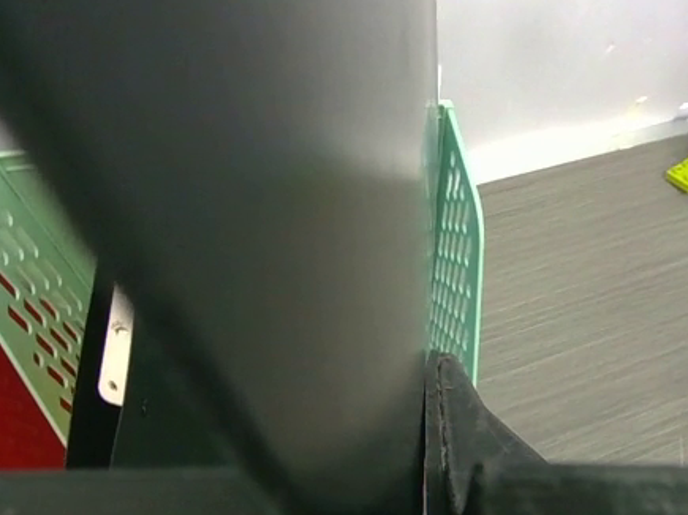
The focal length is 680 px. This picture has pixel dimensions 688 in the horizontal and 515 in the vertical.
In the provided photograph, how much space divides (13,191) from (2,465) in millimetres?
159

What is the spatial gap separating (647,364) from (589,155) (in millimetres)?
243

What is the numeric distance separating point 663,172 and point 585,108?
4.32 inches

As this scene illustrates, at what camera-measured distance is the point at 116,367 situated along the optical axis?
0.262m

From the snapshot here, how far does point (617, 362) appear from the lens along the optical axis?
22.98 inches

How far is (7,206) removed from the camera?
1.254 ft

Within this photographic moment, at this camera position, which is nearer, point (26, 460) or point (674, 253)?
point (26, 460)

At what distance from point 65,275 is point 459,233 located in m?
0.247

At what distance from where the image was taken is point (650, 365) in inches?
22.86

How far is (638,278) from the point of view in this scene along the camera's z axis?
0.628 m

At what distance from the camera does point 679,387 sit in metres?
0.568

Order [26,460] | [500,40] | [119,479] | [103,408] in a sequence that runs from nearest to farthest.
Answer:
[119,479] < [103,408] < [26,460] < [500,40]

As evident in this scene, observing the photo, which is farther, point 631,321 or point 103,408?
point 631,321

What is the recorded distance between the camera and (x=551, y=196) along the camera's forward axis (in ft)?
2.246

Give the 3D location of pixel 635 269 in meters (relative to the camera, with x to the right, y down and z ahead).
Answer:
(0.283, 0.011, 0.634)

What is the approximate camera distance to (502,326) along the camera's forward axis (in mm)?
609

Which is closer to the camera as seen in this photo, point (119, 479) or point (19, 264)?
point (119, 479)

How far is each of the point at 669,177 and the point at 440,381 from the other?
0.656 meters

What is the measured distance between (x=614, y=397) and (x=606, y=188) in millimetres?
231

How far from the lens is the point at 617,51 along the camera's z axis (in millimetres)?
634

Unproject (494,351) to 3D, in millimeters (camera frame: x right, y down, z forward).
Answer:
(135, 84, 597)

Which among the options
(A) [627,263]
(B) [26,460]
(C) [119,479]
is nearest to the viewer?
(C) [119,479]

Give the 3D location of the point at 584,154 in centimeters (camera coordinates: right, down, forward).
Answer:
(25.9, -11.2, 71.4)
